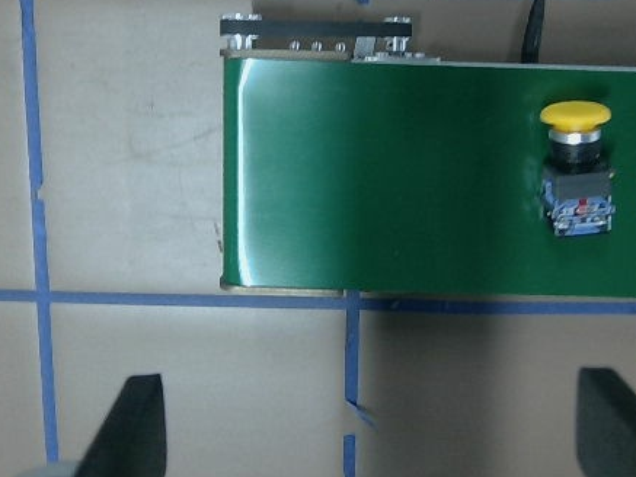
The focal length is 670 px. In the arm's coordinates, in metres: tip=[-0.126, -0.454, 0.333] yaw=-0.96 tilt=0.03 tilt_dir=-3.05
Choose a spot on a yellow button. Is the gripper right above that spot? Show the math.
Yellow button: at (575, 115)
Where the gripper would land: (342, 174)
Offset right in the image: about 0.142 m
Offset up in the image: about 0.035 m
Image right, in the arm's axes = (cos(yaw), sin(yaw)) = (cos(-0.96), sin(-0.96)) = (0.574, -0.819)
Image up, in the arm's axes = (-sin(yaw), cos(yaw)) = (0.819, 0.574)
Move = offset right * image right + offset up * image up = 0.142 * (0.574, -0.819) + 0.035 * (0.819, 0.574) = (0.110, -0.096) m
New position = tip + move = (-0.126, -0.454) + (0.110, -0.096) = (-0.016, -0.550) m
Distance to move = sqrt(0.110^2 + (-0.096)^2) = 0.146 m
Lined up (within 0.02 m)? 0.146 >= 0.02, so no
